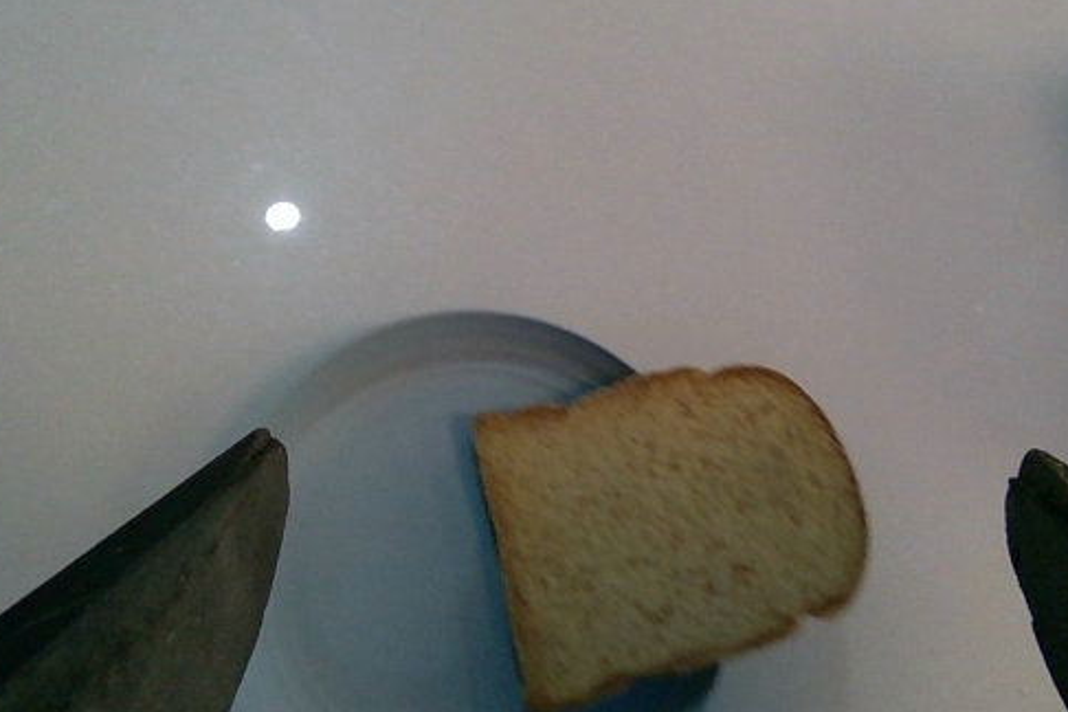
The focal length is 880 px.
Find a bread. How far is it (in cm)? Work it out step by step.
Pixel: (664, 526)
Edge pixels: (502, 567), (856, 479)
Span in the image = sqrt((856 - 502)^2 + (567 - 479)^2) = 365 px
Actual span ≈ 13.7 cm
Depth = focal length * actual span / span in the image = 880 * 13.7 / 365 = 33.0 cm
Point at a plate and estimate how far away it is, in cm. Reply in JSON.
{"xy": [357, 625], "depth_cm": 32.3}
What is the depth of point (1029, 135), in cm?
52.7
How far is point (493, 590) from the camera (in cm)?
33.9
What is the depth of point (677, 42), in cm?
52.4
